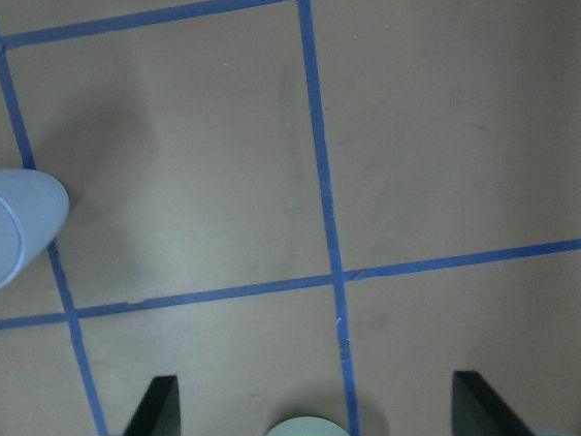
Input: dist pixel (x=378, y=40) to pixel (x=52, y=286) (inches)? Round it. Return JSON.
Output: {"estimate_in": 14}
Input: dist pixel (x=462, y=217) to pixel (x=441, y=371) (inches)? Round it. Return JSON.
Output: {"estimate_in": 6}
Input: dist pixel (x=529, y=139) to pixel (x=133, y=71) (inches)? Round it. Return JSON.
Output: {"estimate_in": 13}
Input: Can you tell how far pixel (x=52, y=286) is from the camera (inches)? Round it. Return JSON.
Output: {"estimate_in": 17}
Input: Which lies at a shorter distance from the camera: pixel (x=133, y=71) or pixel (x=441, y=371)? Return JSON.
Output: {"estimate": "pixel (x=133, y=71)"}
